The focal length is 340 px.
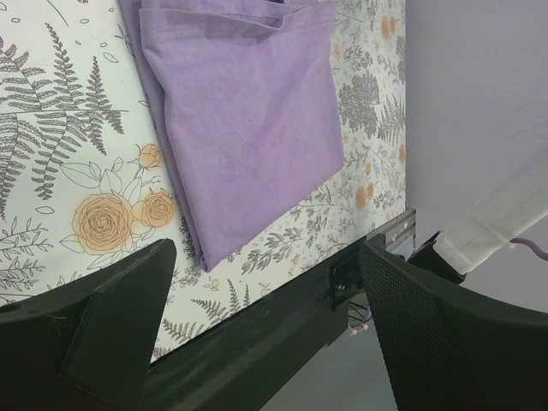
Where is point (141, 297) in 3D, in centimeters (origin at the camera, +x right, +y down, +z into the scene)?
(-4.3, 3.0, 11.4)

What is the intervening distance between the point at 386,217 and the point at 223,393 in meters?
0.442

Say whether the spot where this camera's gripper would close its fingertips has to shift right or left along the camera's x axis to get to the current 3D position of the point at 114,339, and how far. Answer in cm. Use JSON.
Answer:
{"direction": "left", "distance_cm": 4.2}

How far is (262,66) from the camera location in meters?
0.318

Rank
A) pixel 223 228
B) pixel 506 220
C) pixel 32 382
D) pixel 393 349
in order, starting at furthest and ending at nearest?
1. pixel 506 220
2. pixel 223 228
3. pixel 393 349
4. pixel 32 382

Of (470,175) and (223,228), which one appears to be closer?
(223,228)

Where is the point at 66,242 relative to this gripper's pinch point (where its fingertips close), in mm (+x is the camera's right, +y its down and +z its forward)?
(-121, 3, 54)

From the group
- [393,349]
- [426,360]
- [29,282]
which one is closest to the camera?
[426,360]

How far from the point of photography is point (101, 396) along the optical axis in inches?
3.47

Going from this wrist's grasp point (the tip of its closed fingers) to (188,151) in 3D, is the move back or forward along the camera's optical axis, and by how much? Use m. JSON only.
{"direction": "forward", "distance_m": 0.101}

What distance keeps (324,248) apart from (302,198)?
0.107 metres

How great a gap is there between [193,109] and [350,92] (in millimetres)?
309

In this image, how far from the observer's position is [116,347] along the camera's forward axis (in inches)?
3.77

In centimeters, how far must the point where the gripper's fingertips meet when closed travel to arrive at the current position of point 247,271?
19.1

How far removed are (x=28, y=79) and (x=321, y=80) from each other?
0.986ft

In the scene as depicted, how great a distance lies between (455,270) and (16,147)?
469 millimetres

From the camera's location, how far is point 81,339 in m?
0.079

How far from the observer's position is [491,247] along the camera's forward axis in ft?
1.324

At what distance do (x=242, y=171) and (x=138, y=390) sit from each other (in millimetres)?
208

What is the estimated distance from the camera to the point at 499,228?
39.3cm

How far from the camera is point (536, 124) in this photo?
592 millimetres

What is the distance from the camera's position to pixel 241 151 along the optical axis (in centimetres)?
29.6

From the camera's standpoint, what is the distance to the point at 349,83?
0.482 metres

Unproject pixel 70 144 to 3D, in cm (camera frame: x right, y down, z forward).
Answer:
(-11.9, -3.9, 20.2)

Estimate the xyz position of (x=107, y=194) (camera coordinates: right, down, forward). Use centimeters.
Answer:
(-10.6, -0.9, 22.1)

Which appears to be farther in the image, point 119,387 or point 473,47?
point 473,47

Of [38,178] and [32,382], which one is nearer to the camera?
[32,382]
